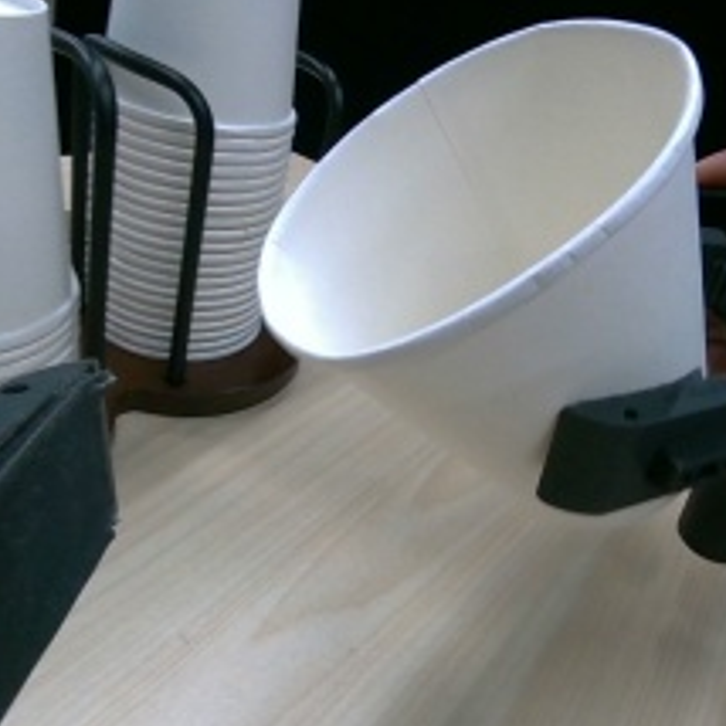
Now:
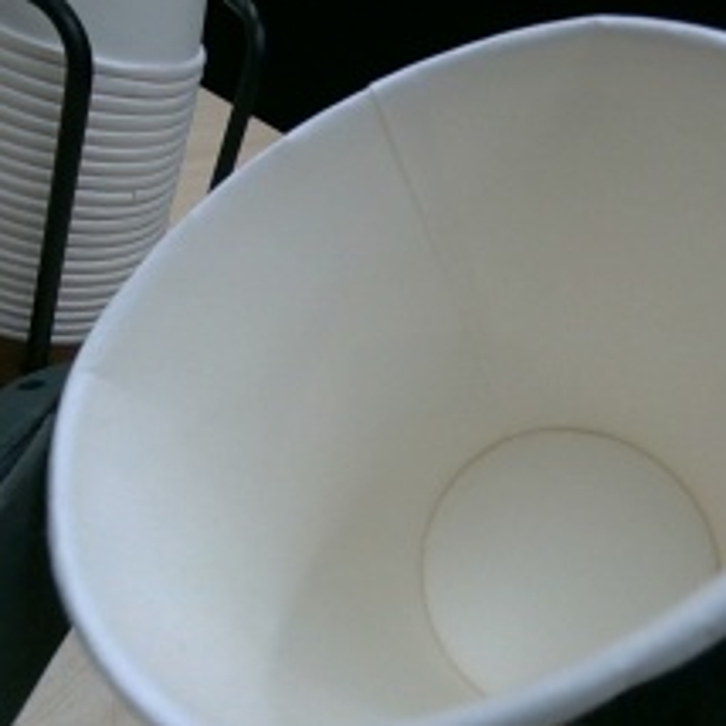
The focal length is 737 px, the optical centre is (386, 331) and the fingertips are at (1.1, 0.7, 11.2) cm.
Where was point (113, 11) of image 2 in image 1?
[227, 88]
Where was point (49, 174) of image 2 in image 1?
[183, 220]
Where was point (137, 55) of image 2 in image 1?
[245, 120]
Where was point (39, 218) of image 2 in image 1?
[176, 256]
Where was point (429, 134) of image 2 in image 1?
[457, 106]
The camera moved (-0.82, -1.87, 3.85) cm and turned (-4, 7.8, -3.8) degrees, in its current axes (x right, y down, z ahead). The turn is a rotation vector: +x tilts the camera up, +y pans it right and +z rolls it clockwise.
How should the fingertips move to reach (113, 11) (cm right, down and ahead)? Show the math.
Match in image 1: (227, 88)
Lens distortion: small
With the camera's turn undone = (227, 88) rotated by (4, -7.8, 3.8) degrees = (132, 4)
Parallax in x = 132 − 113 = 19 px
Pixels from centre = 132 − 386 = -254 px
Depth = (focal length × move right − pixels from centre × move ahead) / parallax = (737 × (-0.82) − (-254) × 3.85) / 19 = (-604.34 − (-977.9)) / 19 = 373.56 / 19 = 19.7 cm
Right of the camera = (x − centre x) × depth / focal length = (113 − 386) × 19.7 / 737 = -7.3 cm
Down from the camera = (y − centre y) × depth / focal length = (11 − 331) × 19.7 / 737 = -8.6 cm
From the fingertips = (right, down, depth) − fingertips = (-7.3, -8.6, 19.7) − (1.1, 0.7, 11.2) = (-8.4, -9.3, 8.5) cm
Between the fingers? no
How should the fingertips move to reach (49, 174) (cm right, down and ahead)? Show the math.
Match in image 1: (183, 220)
Lens distortion: small
With the camera's turn undone = (183, 220) rotated by (4, -7.8, 3.8) degrees = (77, 142)
Parallax in y = 142 − 174 = -32 px
Pixels from centre = 142 − 331 = -189 px
Depth = (focal length × move down − pixels from centre × move ahead) / parallax = (737 × (-1.87) − (-189) × 3.85) / (-32) = (-1378.19 − (-727.65)) / (-32) = -650.54 / (-32) = 20.3 cm
Right of the camera = (x − centre x) × depth / focal length = (49 − 386) × 20.3 / 737 = -9.3 cm
Down from the camera = (y − centre y) × depth / focal length = (174 − 331) × 20.3 / 737 = -4.3 cm
From the fingertips = (right, down, depth) − fingertips = (-9.3, -4.3, 20.3) − (1.1, 0.7, 11.2) = (-10.4, -5.0, 9.1) cm
Between the fingers? no
